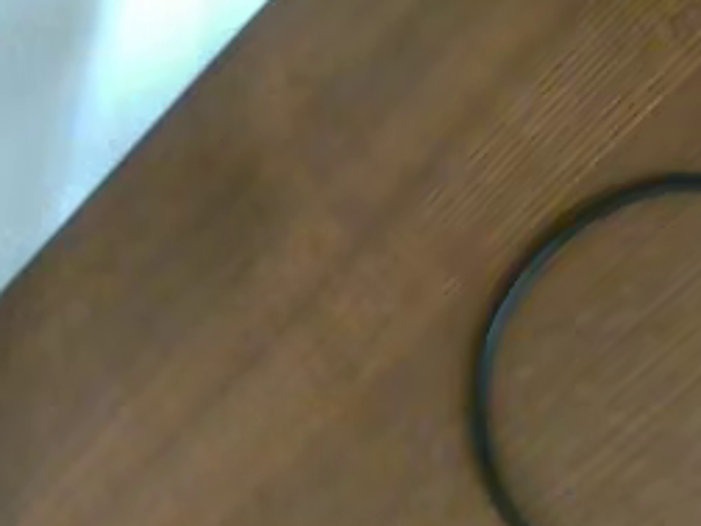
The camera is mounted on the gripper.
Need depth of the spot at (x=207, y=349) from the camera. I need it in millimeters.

The camera is 379 mm from the spot at (x=207, y=349).

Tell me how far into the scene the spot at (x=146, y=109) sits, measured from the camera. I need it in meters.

About 0.388 m from the camera.

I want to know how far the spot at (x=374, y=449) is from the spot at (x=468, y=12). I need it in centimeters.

Around 17.0 cm, point to point.

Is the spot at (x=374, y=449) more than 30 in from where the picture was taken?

No.

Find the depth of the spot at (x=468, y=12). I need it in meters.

0.340 m.

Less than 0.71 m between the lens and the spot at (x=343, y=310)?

Yes.

